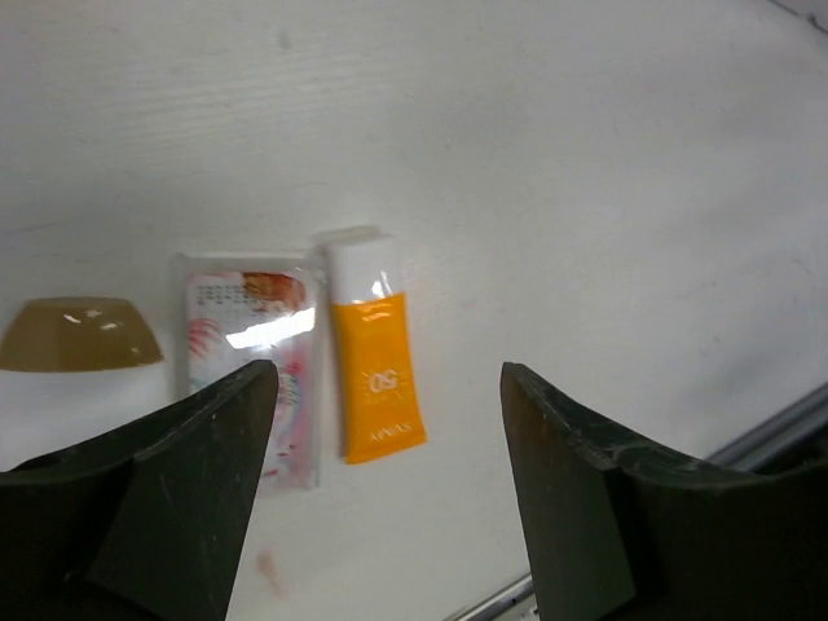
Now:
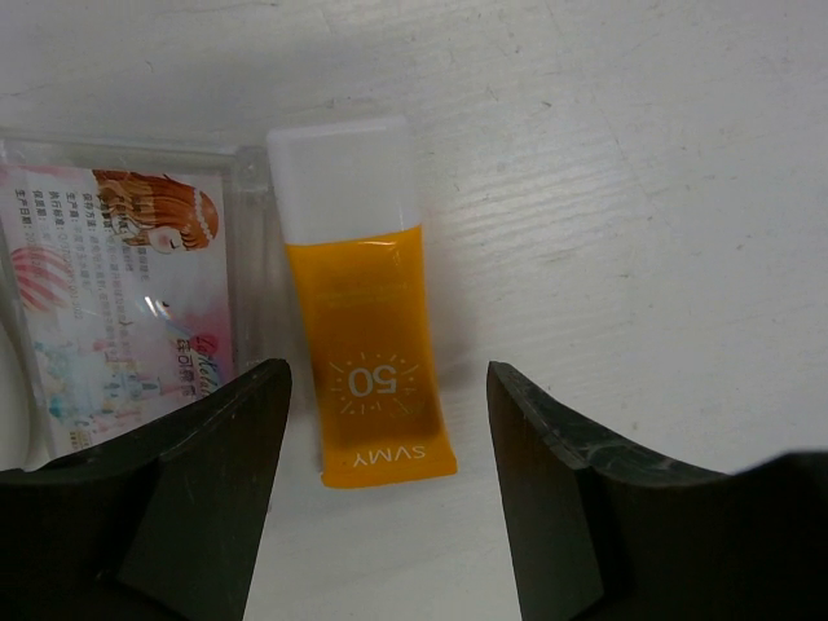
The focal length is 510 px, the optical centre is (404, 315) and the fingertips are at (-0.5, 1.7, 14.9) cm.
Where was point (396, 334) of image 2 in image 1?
[395, 351]
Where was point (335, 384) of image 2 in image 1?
[362, 385]
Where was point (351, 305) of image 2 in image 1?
[373, 336]
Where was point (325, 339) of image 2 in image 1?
[358, 357]
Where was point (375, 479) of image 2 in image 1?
[380, 451]
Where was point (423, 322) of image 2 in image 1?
[408, 344]
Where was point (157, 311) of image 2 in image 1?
[267, 351]
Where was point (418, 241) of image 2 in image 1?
[403, 300]
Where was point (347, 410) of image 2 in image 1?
[368, 402]
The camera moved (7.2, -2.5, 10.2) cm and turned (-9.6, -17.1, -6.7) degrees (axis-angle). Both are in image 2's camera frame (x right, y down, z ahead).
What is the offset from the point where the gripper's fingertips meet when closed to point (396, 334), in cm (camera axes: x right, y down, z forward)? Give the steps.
Match in image 1: (395, 351)
Lens distortion: small
With the camera's turn undone = (395, 351) rotated by (9.6, 17.1, 6.7) degrees = (552, 272)
Disparity in x = 552 - 396 = 156 px
Pixels from centre = 552 - 404 = 148 px
Depth = (focal length * move right - pixels from centre * move ahead) / disparity = (510 * 7.2 - 148 * 10.2) / 156 = (3672 - 1509.6) / 156 = 2162.4 / 156 = 13.9 cm
Right of the camera = (x - centre x) * depth / focal length = (396 - 404) * 13.9 / 510 = -0.2 cm
Down from the camera = (y - centre y) * depth / focal length = (334 - 315) * 13.9 / 510 = 0.5 cm
Offset = (right, down, depth) - fingertips = (-0.2, 0.5, 13.9) - (-0.5, 1.7, 14.9) = (0.3, -1.2, -1.0) cm
If I closed now, would that point be between the fingertips? maybe
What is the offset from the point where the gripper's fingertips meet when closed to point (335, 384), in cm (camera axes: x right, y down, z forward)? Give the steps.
Match in image 1: (362, 385)
Lens distortion: small
With the camera's turn undone = (362, 385) rotated by (9.6, 17.1, 6.7) degrees = (513, 303)
Disparity in x = 513 - 335 = 178 px
Pixels from centre = 513 - 404 = 109 px
Depth = (focal length * move right - pixels from centre * move ahead) / disparity = (510 * 7.2 - 109 * 10.2) / 178 = (3672 - 1111.8) / 178 = 2560.2 / 178 = 14.4 cm
Right of the camera = (x - centre x) * depth / focal length = (335 - 404) * 14.4 / 510 = -1.9 cm
Down from the camera = (y - centre y) * depth / focal length = (384 - 315) * 14.4 / 510 = 1.9 cm
Offset = (right, down, depth) - fingertips = (-1.9, 1.9, 14.4) - (-0.5, 1.7, 14.9) = (-1.4, 0.2, -0.5) cm
If I closed now, would that point be between the fingertips? yes
